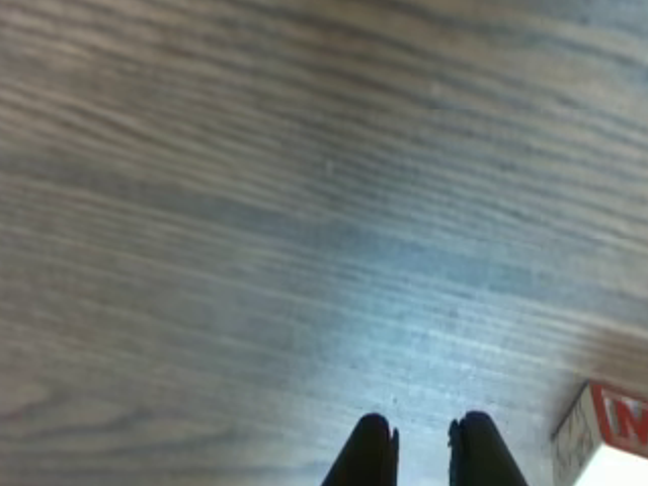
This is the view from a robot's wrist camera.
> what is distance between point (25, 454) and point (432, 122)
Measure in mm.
Approx. 207 millimetres.
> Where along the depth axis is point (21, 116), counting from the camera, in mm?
Approx. 204 millimetres.
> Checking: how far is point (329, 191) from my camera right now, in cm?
Approx. 19.4 centimetres.
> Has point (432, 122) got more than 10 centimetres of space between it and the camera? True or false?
True.
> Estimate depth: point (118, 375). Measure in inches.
Approx. 9.6 inches.
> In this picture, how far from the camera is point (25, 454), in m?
Approx. 0.273 metres.
